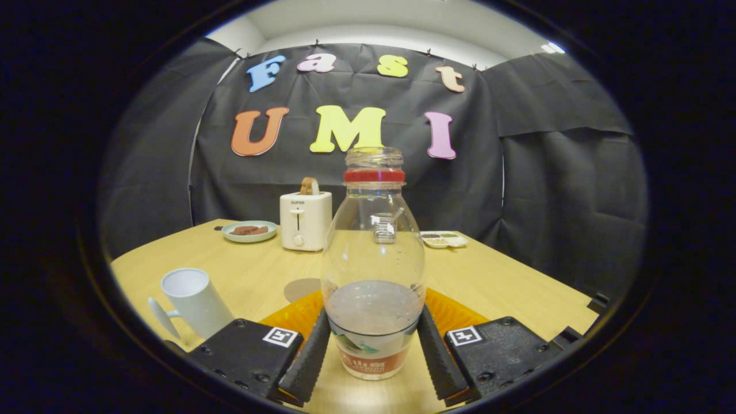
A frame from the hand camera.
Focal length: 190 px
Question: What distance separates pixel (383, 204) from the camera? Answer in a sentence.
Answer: That's 3.6 inches.

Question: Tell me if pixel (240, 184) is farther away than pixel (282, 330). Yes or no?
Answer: Yes.

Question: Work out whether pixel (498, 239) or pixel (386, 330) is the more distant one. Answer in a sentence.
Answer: Pixel (498, 239) is the more distant one.

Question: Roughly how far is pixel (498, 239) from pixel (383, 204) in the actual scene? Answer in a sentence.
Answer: It comes to 43.8 inches.

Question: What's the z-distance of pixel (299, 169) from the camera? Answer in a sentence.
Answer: Its depth is about 30.7 inches.

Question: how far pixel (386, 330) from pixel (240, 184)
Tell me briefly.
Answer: approx 38.3 inches

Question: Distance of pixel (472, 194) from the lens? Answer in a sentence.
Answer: I'd say 34.3 inches.

